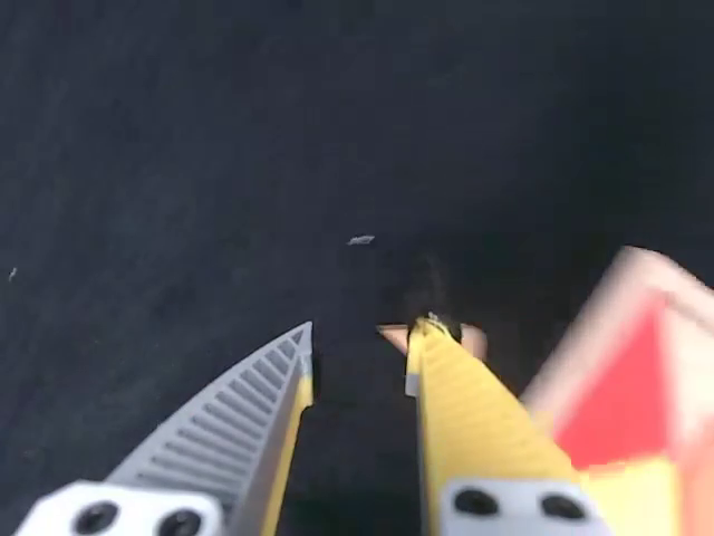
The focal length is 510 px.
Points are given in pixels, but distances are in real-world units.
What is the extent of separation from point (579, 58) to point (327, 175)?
0.095 m

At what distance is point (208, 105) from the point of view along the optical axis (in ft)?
0.550

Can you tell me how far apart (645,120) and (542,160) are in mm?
39

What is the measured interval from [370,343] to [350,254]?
0.112 ft

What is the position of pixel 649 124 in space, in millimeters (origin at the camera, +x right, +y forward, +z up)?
(108, 180, 48)

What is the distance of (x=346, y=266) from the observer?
180 millimetres

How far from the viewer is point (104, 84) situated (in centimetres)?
16.4

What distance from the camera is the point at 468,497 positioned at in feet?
0.245

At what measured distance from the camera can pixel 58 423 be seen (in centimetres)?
18.3

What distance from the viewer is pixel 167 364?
0.597 ft

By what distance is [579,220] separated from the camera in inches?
7.25

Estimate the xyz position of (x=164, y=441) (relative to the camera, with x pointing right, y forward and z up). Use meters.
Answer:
(-0.031, 0.087, -0.031)

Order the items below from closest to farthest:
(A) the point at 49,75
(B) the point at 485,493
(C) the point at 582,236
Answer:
(B) the point at 485,493
(A) the point at 49,75
(C) the point at 582,236

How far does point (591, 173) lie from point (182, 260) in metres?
0.147

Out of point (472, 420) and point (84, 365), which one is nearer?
point (472, 420)

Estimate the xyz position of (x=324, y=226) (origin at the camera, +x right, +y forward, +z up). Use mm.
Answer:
(-7, 177, 12)

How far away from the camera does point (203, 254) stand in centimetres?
17.6

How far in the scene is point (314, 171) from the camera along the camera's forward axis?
0.174 meters

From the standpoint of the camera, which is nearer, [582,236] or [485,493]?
[485,493]

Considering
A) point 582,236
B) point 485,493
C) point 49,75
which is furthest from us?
point 582,236

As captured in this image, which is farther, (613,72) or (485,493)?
(613,72)

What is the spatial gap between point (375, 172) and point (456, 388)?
0.093 meters

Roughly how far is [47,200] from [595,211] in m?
0.189
